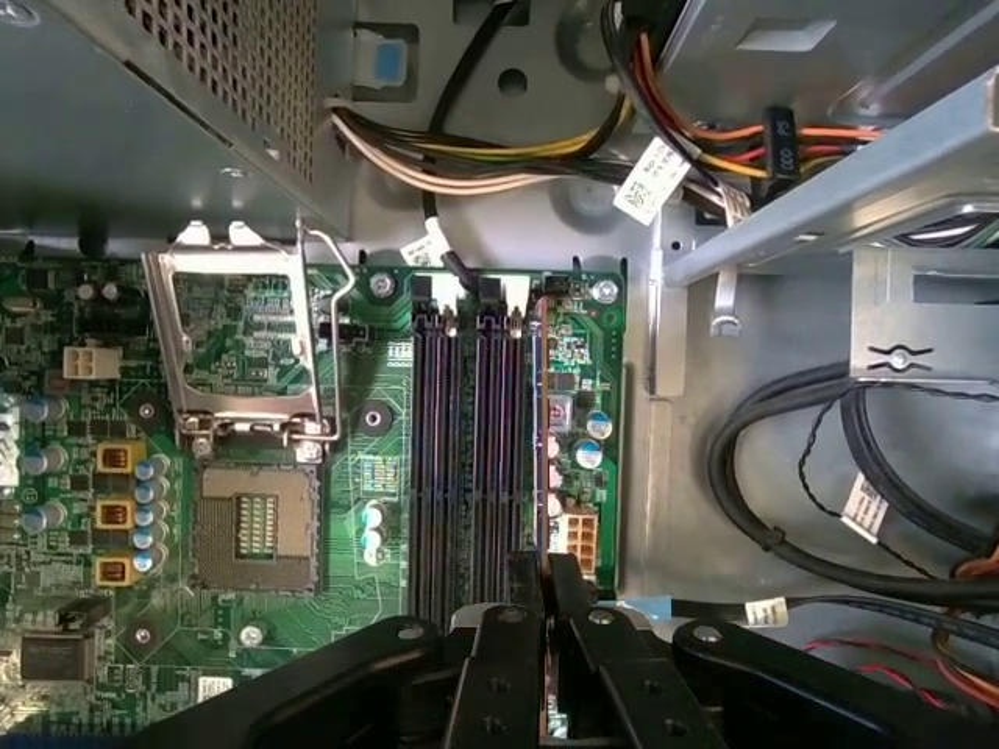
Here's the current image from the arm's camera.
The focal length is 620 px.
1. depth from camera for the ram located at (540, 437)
19.6 centimeters
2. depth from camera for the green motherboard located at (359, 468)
20.2 centimeters
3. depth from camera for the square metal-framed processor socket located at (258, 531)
20.2 centimeters
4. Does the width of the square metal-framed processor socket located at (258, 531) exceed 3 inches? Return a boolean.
false
